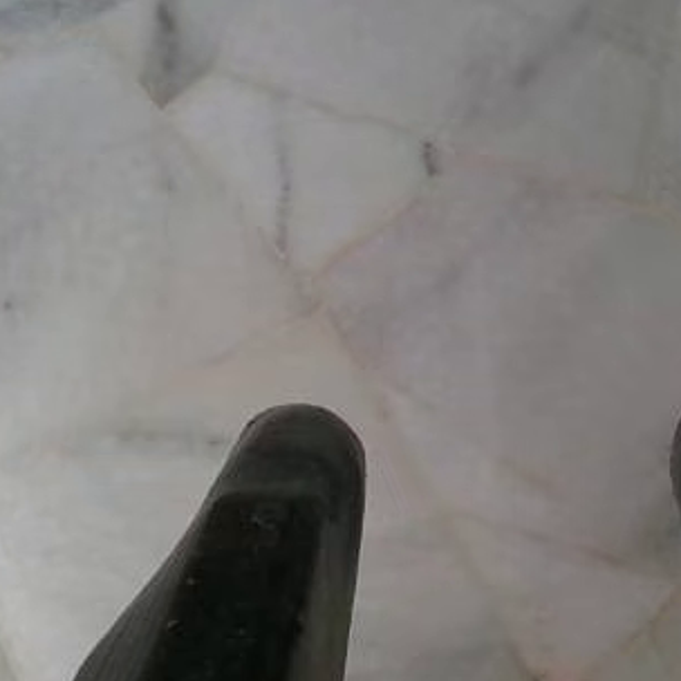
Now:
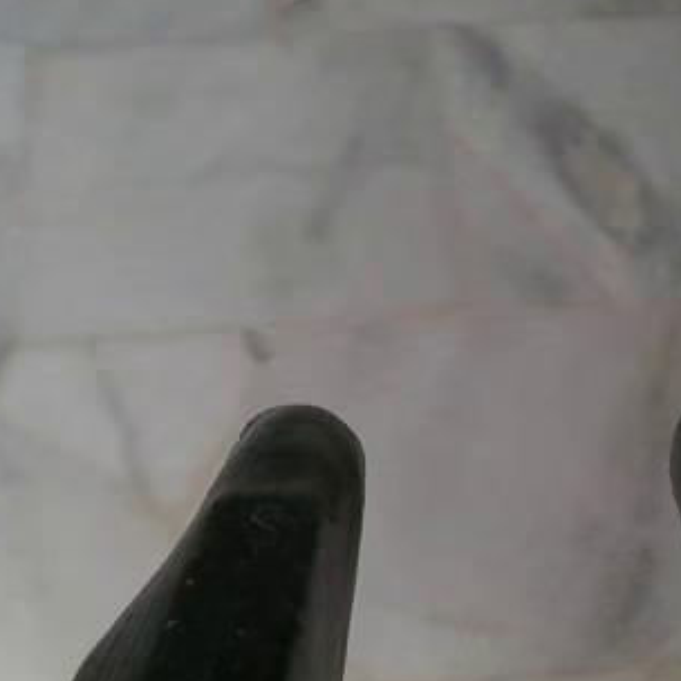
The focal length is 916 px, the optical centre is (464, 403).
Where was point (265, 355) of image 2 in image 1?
[436, 170]
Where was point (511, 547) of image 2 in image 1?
[598, 429]
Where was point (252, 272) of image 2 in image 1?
[449, 91]
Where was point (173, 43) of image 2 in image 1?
out of view
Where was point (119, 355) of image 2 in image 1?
[303, 116]
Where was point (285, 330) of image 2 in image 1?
[461, 155]
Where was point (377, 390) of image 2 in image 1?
[526, 243]
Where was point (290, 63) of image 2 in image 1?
out of view
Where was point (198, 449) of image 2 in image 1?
[346, 228]
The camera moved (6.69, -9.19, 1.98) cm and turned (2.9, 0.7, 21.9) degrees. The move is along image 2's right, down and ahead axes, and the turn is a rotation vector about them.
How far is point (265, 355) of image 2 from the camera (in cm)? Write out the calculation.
Same point in image 1: (436, 170)
Lens distortion: small
Corrected for the turn = (436, 170) rotated by (-2.9, -0.7, -21.9) degrees = (350, 246)
Shift in y = 246 - 355 = -109 px
Pixels from centre = 246 - 403 = -157 px
Depth = (focal length * move down - pixels from centre * move ahead) / shift = (916 * (-9.19) - (-157) * 1.98) / (-109) = (-8418.04 - (-310.86)) / (-109) = -8107.18 / (-109) = 74.4 cm
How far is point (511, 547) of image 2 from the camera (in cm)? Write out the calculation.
Same point in image 1: (598, 429)
Lens distortion: small
Corrected for the turn = (598, 429) rotated by (-2.9, -0.7, -21.9) degrees = (596, 424)
Shift in y = 424 - 547 = -123 px
Pixels from centre = 424 - 403 = 21 px
Depth = (focal length * move down - pixels from centre * move ahead) / shift = (916 * (-9.19) - 21 * 1.98) / (-123) = (-8418.04 - 41.58) / (-123) = -8459.62 / (-123) = 68.8 cm
